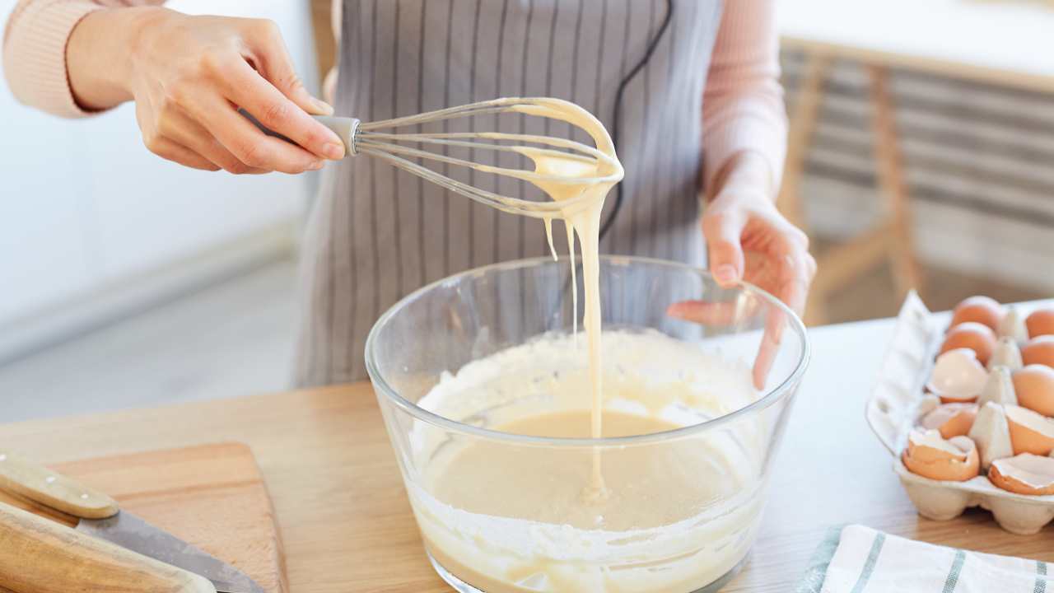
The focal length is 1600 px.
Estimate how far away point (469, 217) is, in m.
1.189
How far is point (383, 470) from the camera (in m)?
0.992
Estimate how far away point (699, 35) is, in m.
1.159
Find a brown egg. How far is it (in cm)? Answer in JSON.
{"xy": [941, 457], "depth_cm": 89.8}
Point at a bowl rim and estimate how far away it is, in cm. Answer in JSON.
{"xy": [586, 441], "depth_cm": 80.5}
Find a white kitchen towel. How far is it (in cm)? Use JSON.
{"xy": [917, 567], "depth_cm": 86.3}
